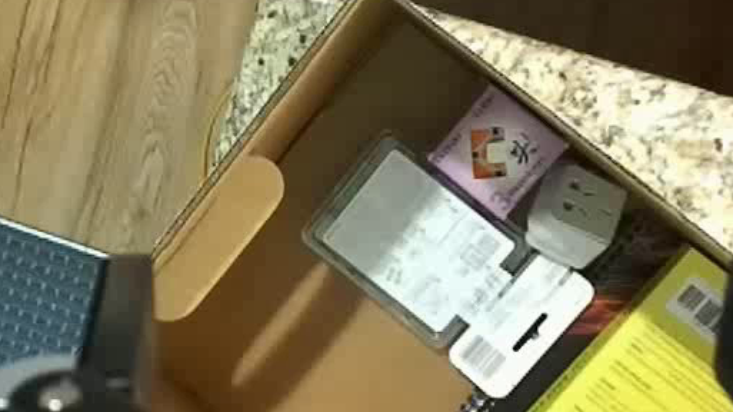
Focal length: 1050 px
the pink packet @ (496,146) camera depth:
643 millimeters
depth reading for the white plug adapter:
651 millimeters
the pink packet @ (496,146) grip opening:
60 millimeters
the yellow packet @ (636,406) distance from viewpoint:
670 millimeters
